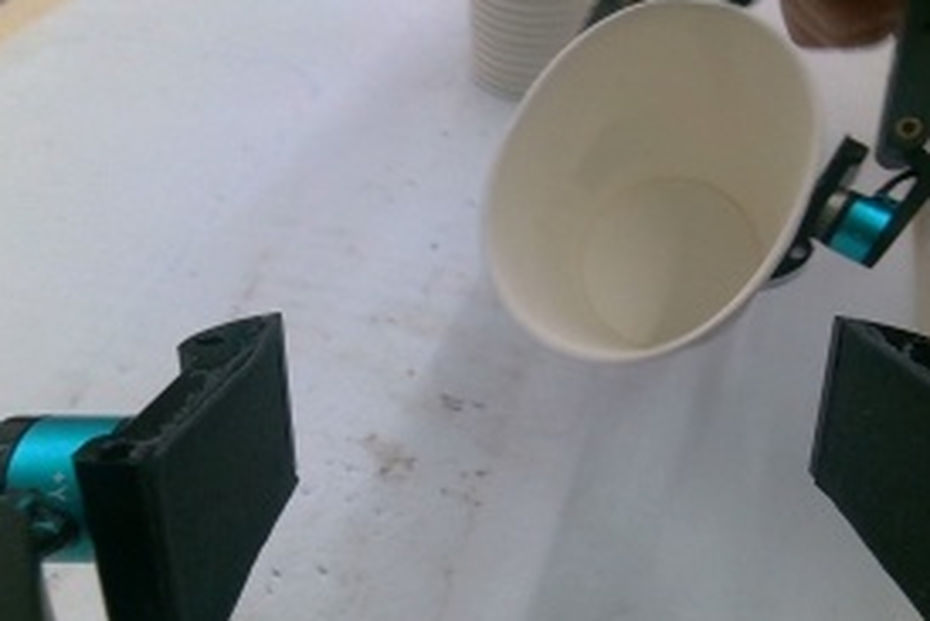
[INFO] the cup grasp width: 8.1 centimetres
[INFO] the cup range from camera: 21.0 centimetres
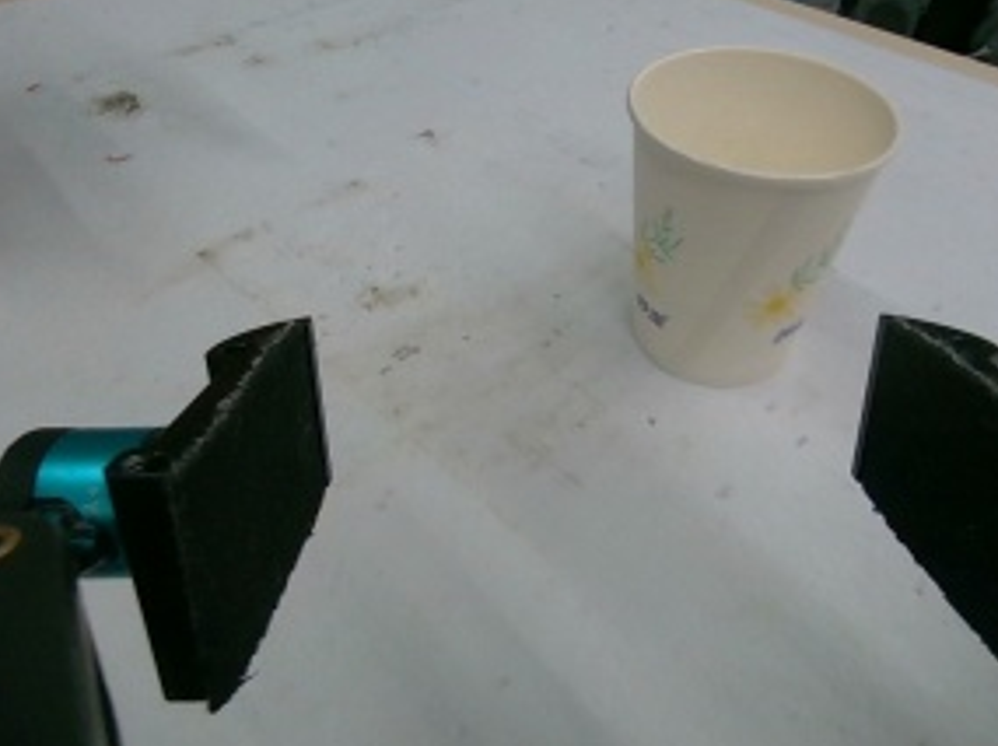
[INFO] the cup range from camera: 18.6 centimetres
